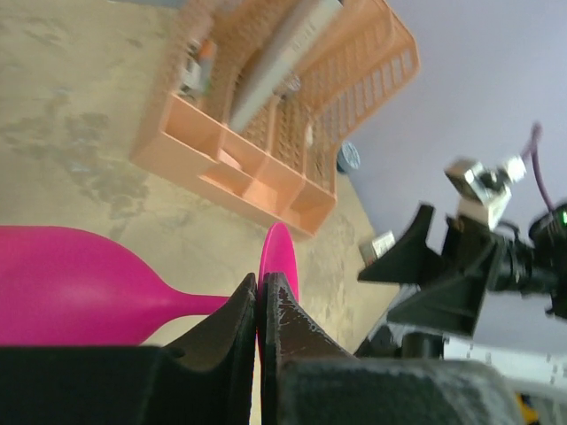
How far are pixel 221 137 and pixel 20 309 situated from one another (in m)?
0.391

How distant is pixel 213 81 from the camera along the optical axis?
2.066 ft

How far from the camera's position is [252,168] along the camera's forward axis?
587 millimetres

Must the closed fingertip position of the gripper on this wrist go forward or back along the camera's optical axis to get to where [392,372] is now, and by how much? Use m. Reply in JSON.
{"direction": "back", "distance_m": 0.115}

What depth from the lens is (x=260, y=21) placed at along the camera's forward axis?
59.3cm

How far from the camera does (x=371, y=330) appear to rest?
771 mm

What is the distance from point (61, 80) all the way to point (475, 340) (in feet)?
3.172

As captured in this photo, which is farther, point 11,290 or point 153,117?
point 153,117

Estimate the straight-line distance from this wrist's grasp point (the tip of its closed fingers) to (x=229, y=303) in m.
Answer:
0.040

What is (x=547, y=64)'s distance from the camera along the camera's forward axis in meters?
0.648

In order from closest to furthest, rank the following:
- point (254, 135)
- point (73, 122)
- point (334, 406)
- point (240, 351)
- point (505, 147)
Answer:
point (334, 406) < point (240, 351) < point (73, 122) < point (254, 135) < point (505, 147)

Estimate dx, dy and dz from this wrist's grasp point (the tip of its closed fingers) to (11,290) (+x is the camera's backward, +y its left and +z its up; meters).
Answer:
(-0.012, 0.109, -0.007)

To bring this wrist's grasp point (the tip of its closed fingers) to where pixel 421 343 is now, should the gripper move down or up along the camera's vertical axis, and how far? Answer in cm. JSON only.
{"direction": "down", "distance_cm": 19.5}

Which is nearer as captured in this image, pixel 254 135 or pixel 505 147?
pixel 254 135

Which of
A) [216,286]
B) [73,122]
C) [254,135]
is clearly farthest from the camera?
[254,135]

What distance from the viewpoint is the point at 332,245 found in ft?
2.528

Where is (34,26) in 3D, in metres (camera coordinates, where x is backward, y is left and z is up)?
(-0.475, 0.311, 0.232)

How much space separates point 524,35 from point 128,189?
70.1cm

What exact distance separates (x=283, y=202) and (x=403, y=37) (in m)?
0.357

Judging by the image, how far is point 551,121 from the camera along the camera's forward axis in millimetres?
670

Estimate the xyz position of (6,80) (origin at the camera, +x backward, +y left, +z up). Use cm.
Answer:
(-43.1, 31.3, 15.0)

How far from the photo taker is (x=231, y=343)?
8.1 cm

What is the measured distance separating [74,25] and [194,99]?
0.611 feet

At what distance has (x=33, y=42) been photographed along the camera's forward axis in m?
0.468

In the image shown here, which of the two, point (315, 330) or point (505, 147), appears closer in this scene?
point (315, 330)

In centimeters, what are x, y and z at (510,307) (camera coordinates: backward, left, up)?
(-81.9, -49.8, -20.9)

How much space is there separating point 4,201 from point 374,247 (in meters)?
0.650
